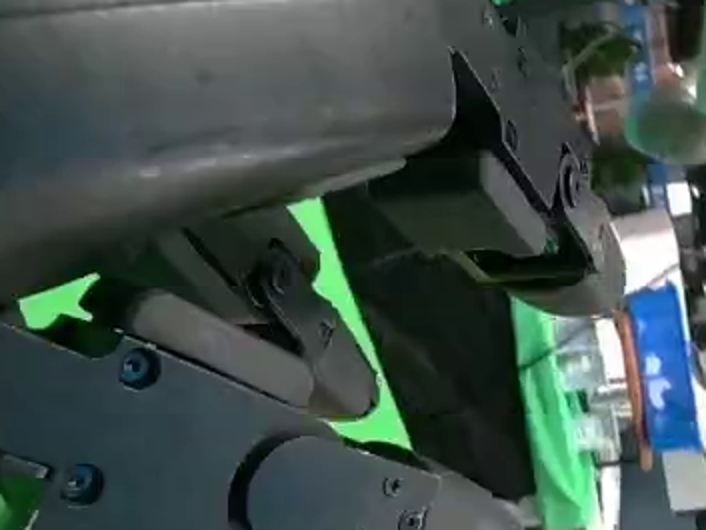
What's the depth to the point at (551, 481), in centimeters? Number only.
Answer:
98.8
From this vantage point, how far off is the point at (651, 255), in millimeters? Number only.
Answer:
1994
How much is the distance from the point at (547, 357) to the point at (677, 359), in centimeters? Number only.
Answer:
20.6
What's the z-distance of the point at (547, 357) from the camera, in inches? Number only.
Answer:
37.7
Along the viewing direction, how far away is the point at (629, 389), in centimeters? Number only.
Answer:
106.2
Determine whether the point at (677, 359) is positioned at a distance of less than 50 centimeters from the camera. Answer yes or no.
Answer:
no
